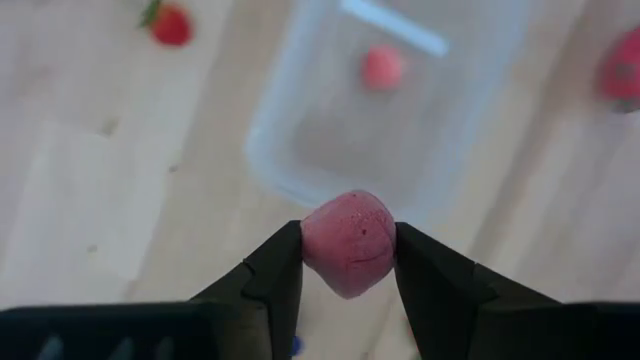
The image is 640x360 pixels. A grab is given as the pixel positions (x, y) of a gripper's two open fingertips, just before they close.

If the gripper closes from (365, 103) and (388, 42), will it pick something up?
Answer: Yes

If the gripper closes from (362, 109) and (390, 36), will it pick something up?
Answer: Yes

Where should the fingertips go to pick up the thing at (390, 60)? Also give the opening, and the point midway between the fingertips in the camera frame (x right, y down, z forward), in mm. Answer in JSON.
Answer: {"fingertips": [[357, 45], [397, 99]], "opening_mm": 47, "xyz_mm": [39, -78, 229]}

